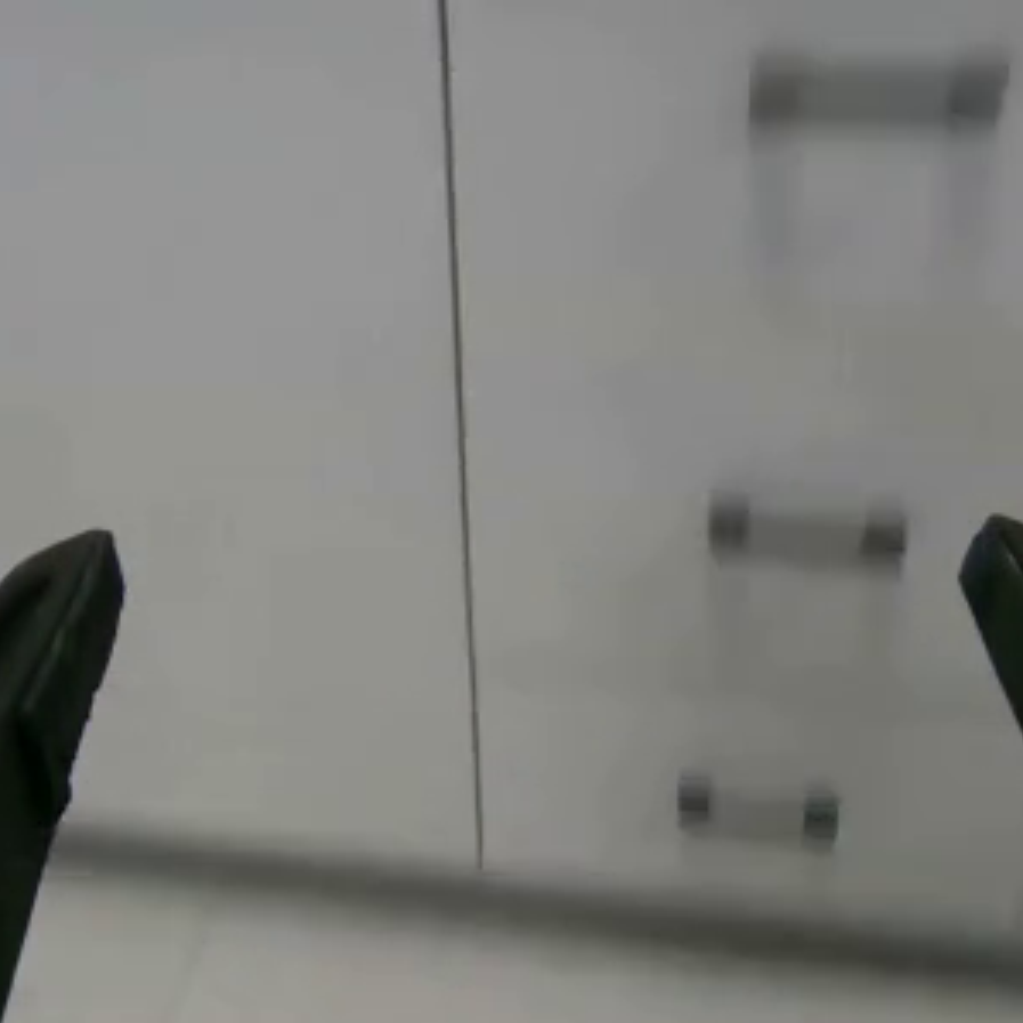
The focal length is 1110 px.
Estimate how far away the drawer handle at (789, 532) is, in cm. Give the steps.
Real size ≈ 10.4 cm
Endpoints: (706, 527), (904, 540)
Apparent size = √((904 − 706)² + (540 − 527)²) = 198 px
Distance = focal length × real size ÷ apparent size = 1110 × 10.4 ÷ 198 = 58.3 cm
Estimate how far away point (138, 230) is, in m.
0.571
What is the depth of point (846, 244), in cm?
50.7
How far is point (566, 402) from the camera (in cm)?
57.8
